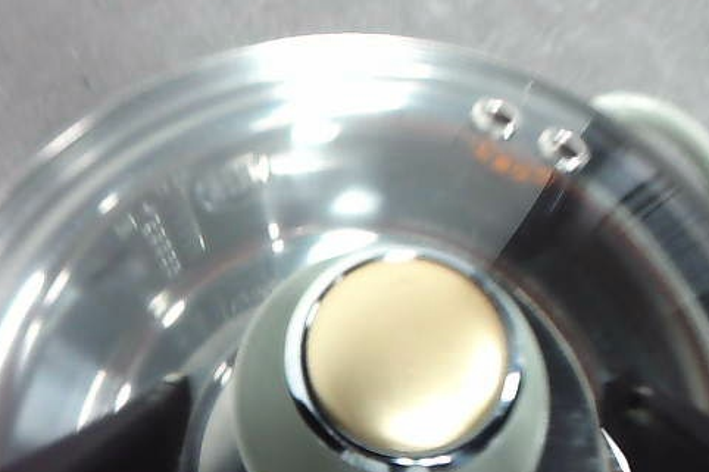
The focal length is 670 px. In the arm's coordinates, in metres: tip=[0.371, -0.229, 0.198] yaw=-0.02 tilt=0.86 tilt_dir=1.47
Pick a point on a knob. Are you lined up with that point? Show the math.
Knob: at (405, 355)
Spot straight below the gripper: (400, 394)
Gap right in the picture ~ 0.000 m
Gap up in the picture ~ 0.005 m
Picture right, in the arm's axes = (cos(yaw), sin(yaw)) = (cos(-0.02), sin(-0.02)) = (1.000, -0.020)
Picture up, in the arm's axes = (-sin(yaw), cos(yaw)) = (0.020, 1.000)
Move = gap right * picture right + gap up * picture up = 0.000 * (1.000, -0.020) + 0.005 * (0.020, 1.000) = (0.000, 0.005) m
New position = tip + move = (0.371, -0.229) + (0.000, 0.005) = (0.371, -0.224) m
Length of the move = sqrt(0.000**2 + 0.005**2) = 0.005 m
Lined up (within 0.02 m)? 0.005 < 0.02, so yes
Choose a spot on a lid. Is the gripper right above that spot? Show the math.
Lid: at (215, 187)
Spot straight below the gripper: (400, 394)
Gap right in the picture ~ -0.055 m
Gap up in the picture ~ 0.083 m
Picture right, in the arm's axes = (cos(yaw), sin(yaw)) = (cos(-0.02), sin(-0.02)) = (1.000, -0.020)
Picture up, in the arm's axes = (-sin(yaw), cos(yaw)) = (0.020, 1.000)
Move = gap right * picture right + gap up * picture up = -0.055 * (1.000, -0.020) + 0.083 * (0.020, 1.000) = (-0.053, 0.084) m
New position = tip + move = (0.371, -0.229) + (-0.053, 0.084) = (0.318, -0.145) m
Length of the move = sqrt((-0.053)**2 + 0.084**2) = 0.099 m
Lined up (within 0.02 m)? 0.099 >= 0.02, so no
